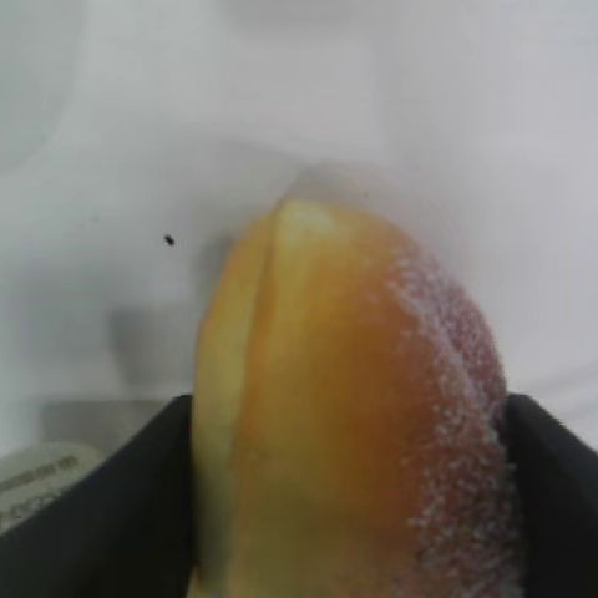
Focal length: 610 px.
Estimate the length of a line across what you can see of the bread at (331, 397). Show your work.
Actual span ≈ 5.1 cm
Endpoints: (194, 397), (505, 397)
Span in the image = 505 − 194 = 311 px
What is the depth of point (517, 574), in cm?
9.8
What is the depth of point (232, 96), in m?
0.114
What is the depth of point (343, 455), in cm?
8.3
